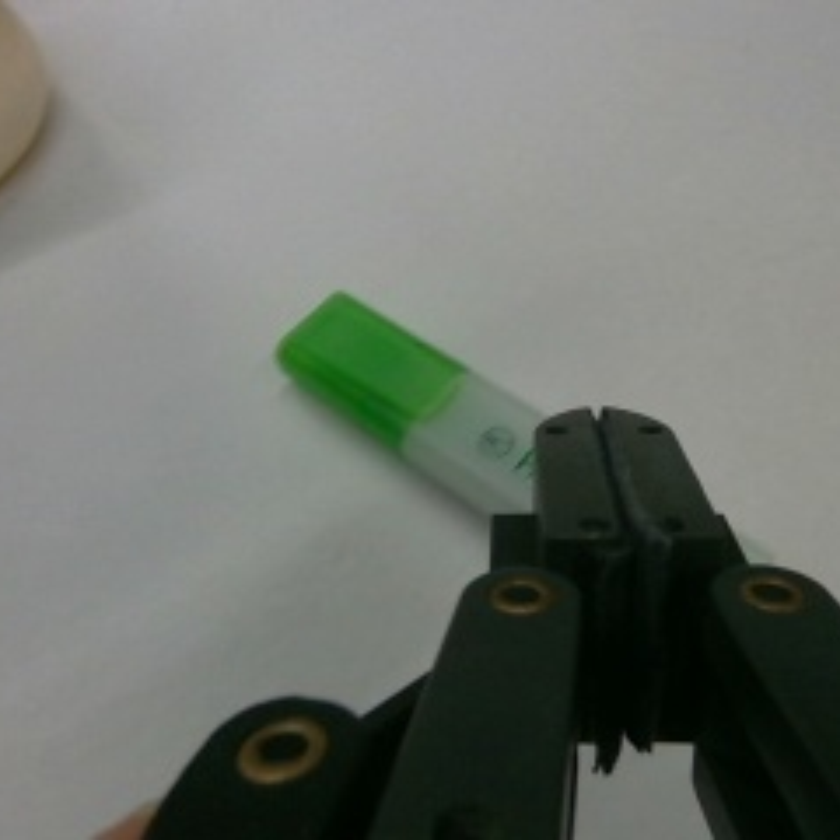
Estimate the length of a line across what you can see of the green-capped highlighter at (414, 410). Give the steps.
Physical size ≈ 2.3 cm
Endpoints: (392, 445), (450, 357)
Apparent size = √((450 - 392)² + (445 - 357)²) = 105 px
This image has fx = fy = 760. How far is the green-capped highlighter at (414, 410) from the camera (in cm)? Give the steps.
Depth = focal length × physical size / apparent size = 760 × 2.3 / 105 = 16.6 cm
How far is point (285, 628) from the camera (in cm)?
15.2
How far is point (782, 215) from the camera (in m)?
0.214
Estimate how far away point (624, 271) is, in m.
0.203
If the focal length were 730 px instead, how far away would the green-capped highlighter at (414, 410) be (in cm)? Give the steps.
Depth = focal length × physical size / apparent size = 730 × 2.3 / 105 = 16.0 cm
